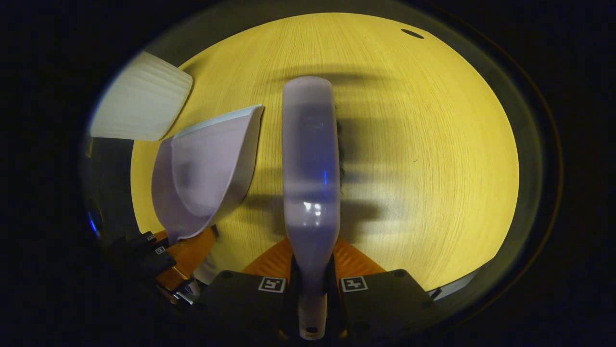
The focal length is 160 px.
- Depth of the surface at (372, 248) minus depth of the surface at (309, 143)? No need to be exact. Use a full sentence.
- In this image, the surface at (372, 248) is behind the surface at (309, 143) by roughly 5 cm.
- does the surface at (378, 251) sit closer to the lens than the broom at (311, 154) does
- No
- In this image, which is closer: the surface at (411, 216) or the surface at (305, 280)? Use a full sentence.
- From the camera's viewpoint, the closer of the surface at (411, 216) and the surface at (305, 280) is the surface at (305, 280).
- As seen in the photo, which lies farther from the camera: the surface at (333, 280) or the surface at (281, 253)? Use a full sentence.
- Ranking the surface at (333, 280) and the surface at (281, 253) by depth, the farther comes out as the surface at (281, 253).
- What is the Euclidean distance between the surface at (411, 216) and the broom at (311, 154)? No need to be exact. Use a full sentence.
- The distance separating the surface at (411, 216) and the broom at (311, 154) is roughly 12 cm.
